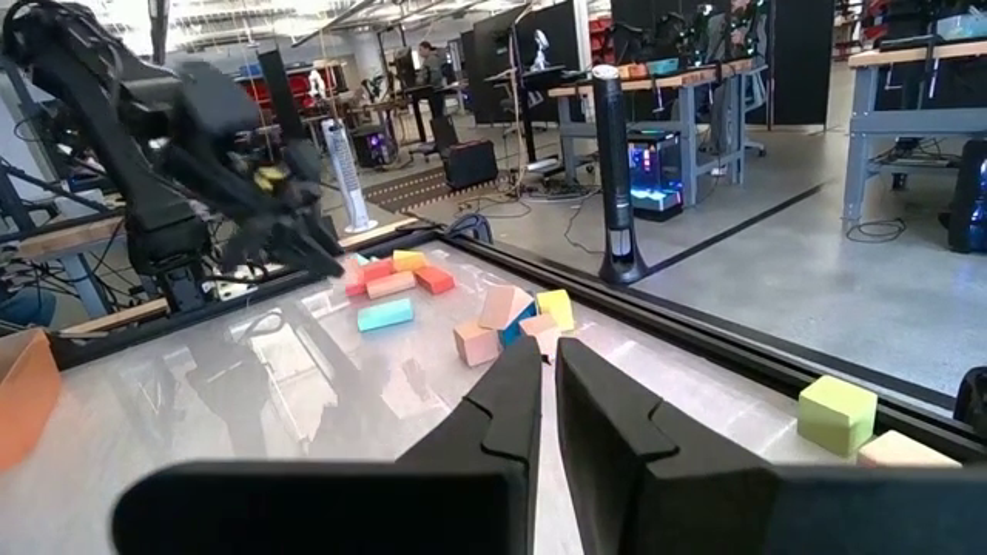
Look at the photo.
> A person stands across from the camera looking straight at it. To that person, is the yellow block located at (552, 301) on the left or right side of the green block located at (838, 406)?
right
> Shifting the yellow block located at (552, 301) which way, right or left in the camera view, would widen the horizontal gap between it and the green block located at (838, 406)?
left
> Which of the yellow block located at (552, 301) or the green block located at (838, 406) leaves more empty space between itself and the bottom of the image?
the yellow block
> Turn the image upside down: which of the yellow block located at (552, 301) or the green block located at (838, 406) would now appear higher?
the green block
